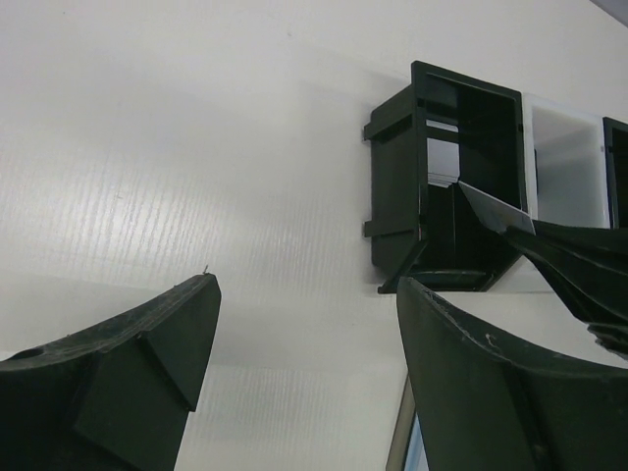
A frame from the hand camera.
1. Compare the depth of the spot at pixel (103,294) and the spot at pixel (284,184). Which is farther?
the spot at pixel (284,184)
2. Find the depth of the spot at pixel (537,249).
25.1 centimeters
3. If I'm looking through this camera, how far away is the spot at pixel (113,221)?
26.7 centimeters
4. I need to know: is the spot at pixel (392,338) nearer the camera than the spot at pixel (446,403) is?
no
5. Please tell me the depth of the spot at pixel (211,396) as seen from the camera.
28.4 centimeters
